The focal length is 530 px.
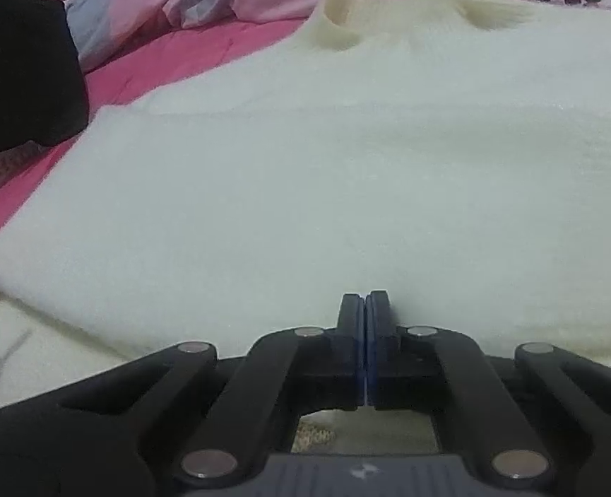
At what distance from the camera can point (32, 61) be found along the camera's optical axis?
519 millimetres

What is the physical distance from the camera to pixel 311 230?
0.618 ft

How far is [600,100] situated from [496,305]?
0.305ft

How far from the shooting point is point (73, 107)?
0.507 meters

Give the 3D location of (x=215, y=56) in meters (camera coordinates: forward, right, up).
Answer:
(0.437, -0.081, 0.164)

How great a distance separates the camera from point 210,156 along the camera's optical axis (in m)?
0.253

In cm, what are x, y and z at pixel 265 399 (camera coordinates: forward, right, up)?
(7.6, -0.6, -2.2)

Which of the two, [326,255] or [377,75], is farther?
[377,75]

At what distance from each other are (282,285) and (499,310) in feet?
0.226

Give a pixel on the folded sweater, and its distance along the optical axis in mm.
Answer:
[426,189], 182 mm

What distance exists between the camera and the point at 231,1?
473mm

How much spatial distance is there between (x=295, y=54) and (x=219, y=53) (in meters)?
0.125

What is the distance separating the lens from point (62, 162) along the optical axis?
13.79 inches

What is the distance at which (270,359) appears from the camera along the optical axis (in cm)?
9.0

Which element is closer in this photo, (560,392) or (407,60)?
(560,392)

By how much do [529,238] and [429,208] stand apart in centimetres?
3.8

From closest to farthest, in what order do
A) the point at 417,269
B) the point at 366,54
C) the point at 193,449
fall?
the point at 193,449 → the point at 417,269 → the point at 366,54

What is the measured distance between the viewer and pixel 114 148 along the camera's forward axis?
1.058 ft
